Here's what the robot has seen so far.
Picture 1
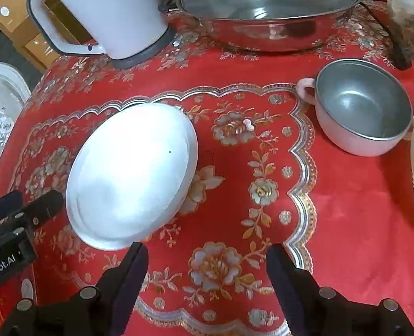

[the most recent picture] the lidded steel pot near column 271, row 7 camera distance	32.5 centimeters
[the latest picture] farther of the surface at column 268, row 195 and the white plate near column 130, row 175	the white plate near column 130, row 175
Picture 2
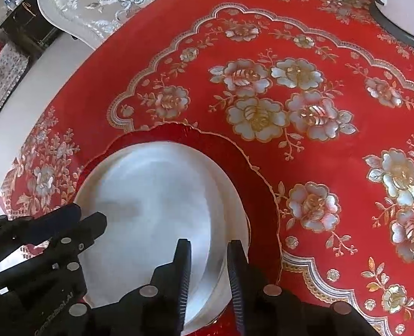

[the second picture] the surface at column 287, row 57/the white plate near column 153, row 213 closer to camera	the white plate near column 153, row 213
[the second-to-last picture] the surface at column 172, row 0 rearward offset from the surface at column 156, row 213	7.4 centimeters
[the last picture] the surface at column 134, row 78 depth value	30.7 centimeters
